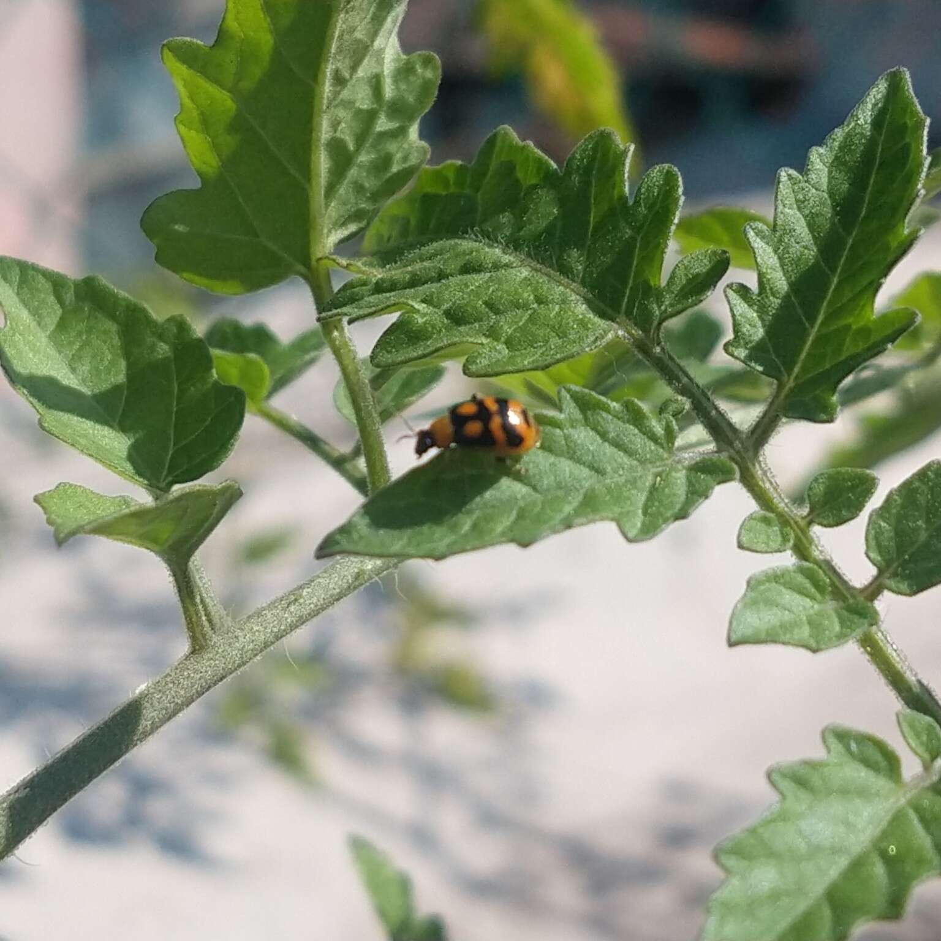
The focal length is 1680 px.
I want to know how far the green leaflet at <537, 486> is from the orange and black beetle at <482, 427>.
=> About 0.7 centimeters.
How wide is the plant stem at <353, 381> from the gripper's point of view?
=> 0.1 centimeters wide.
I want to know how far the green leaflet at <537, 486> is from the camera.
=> Around 7.5 centimeters.
